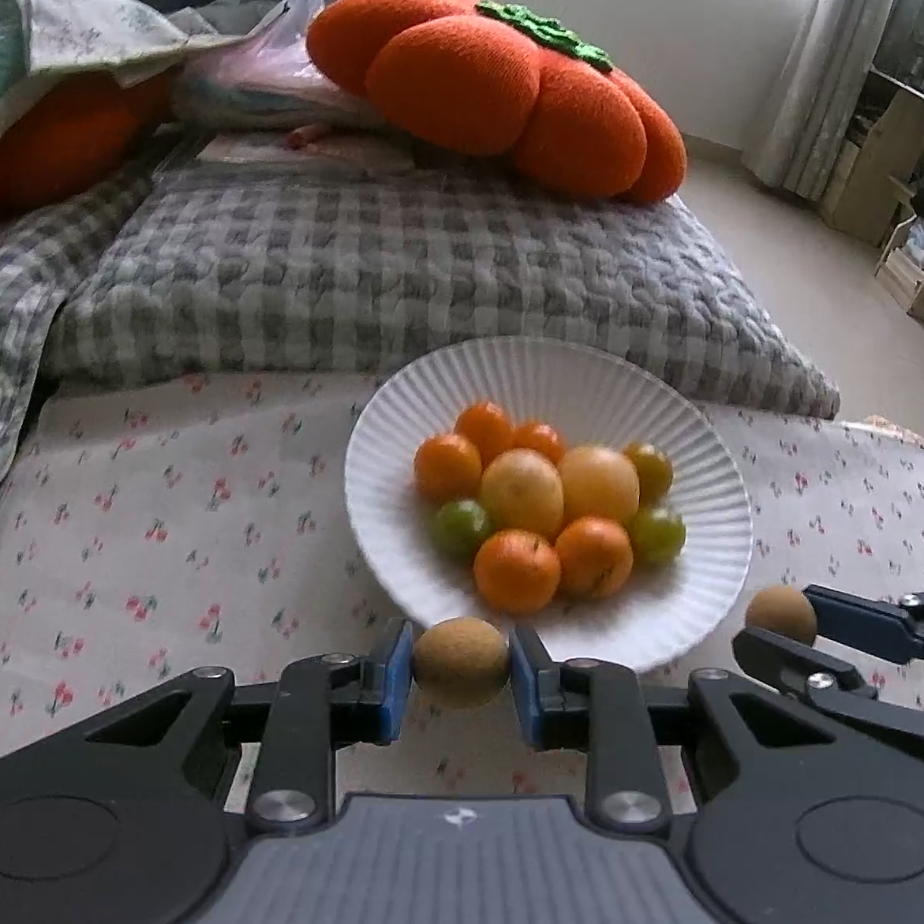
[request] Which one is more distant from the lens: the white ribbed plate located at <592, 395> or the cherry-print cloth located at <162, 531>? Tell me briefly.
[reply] Probably the white ribbed plate.
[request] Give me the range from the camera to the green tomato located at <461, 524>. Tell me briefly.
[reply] Estimated at 10.4 inches.
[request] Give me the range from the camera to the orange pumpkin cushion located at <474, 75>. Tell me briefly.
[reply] About 13.3 inches from the camera.
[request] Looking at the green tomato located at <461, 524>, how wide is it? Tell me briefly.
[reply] Close to 1.0 inches.
